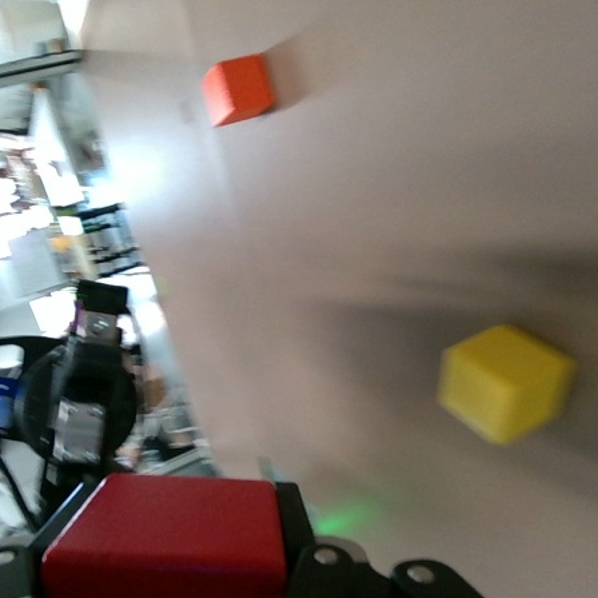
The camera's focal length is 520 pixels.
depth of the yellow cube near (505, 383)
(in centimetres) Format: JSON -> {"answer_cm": 30.0}
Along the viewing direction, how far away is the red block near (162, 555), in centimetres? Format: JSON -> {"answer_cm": 10.9}
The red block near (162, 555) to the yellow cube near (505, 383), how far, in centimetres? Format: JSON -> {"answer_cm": 26.1}
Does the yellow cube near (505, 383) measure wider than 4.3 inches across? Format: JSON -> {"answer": false}
